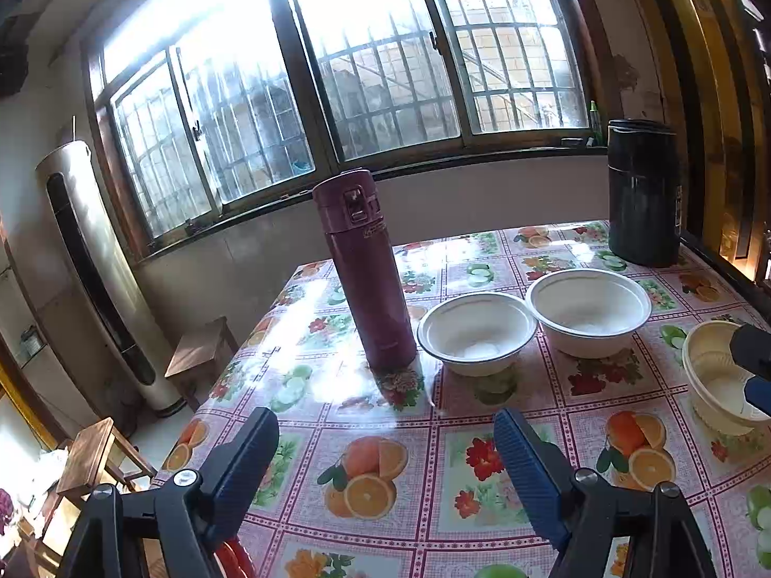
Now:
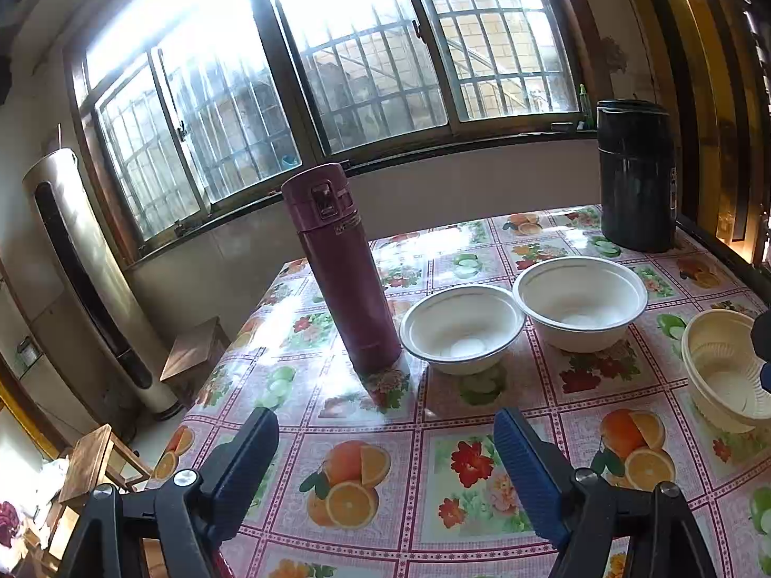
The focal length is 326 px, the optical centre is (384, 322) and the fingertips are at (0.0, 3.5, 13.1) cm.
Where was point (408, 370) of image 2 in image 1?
[423, 372]
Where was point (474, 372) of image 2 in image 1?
[488, 374]
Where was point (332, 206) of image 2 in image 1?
[361, 211]
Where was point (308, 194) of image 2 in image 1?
[340, 198]
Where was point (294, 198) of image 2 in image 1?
[325, 200]
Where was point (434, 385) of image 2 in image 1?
[449, 385]
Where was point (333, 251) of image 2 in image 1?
[358, 254]
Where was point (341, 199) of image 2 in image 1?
[370, 205]
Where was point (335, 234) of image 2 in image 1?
[363, 237]
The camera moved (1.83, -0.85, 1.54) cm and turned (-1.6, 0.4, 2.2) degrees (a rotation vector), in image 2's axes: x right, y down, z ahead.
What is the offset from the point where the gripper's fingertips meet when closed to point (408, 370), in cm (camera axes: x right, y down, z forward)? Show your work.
Match in image 1: (423, 372)
Lens distortion: too large to triangulate
Depth by eye ~ 35.5 cm
Right of the camera = (x - centre x) * depth / focal length = (408 - 384) * 35.5 / 326 = 2.6 cm
Down from the camera = (y - centre y) * depth / focal length = (370 - 322) * 35.5 / 326 = 5.2 cm
Offset = (right, down, depth) - fingertips = (2.6, 5.2, 35.5) - (0.0, 3.5, 13.1) = (2.6, 1.7, 22.4) cm
Between the fingers? no
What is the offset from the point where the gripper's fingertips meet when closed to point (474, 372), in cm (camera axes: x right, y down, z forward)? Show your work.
Match in image 1: (488, 374)
Lens distortion: too large to triangulate
Depth by eye ~ 31.1 cm
Right of the camera ~ 8.8 cm
Down from the camera ~ 5.0 cm
Offset = (right, down, depth) - fingertips = (8.8, 5.0, 31.1) - (0.0, 3.5, 13.1) = (8.8, 1.5, 18.0) cm
Between the fingers? no
